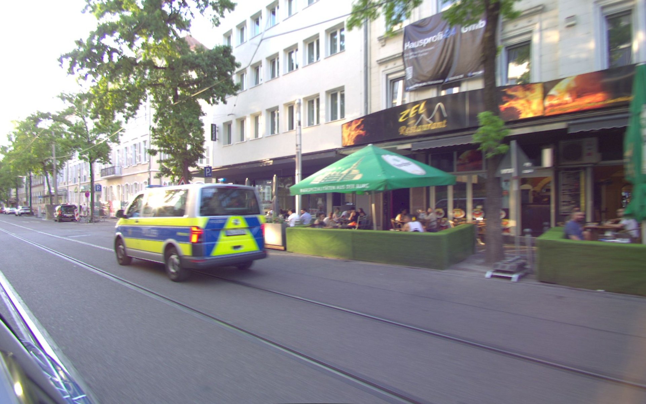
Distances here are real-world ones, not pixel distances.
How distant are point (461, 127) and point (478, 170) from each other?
104 inches

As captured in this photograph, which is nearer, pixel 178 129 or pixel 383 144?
pixel 383 144

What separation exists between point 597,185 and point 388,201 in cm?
741

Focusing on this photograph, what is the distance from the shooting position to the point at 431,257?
805 centimetres

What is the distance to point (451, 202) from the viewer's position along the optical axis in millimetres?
13305

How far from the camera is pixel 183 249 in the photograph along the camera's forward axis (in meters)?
6.78

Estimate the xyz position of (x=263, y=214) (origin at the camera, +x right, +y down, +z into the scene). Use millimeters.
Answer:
(-1092, 265, 6753)

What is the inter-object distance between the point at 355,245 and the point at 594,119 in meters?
6.64

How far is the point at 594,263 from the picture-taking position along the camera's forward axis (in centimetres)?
598

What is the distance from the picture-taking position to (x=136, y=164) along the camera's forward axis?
1387 inches

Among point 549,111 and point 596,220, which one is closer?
point 549,111

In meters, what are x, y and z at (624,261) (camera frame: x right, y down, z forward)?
(5.21, 0.99, 5.70)

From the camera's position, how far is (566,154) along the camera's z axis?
10101 mm

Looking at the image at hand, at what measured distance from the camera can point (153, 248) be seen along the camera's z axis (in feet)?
23.6

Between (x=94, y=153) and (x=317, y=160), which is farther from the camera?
(x=94, y=153)

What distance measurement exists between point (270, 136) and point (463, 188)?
37.0 feet

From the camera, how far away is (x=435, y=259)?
796 centimetres

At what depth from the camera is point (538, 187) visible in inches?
612

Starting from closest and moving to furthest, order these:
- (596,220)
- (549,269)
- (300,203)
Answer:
(549,269)
(596,220)
(300,203)

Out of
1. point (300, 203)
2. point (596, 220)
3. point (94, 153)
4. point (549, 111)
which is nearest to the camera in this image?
point (549, 111)

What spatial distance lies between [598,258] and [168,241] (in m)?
7.96

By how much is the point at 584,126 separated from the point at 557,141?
7.70 ft

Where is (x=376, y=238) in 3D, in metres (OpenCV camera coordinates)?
(1.56, 0.99, 9.02)
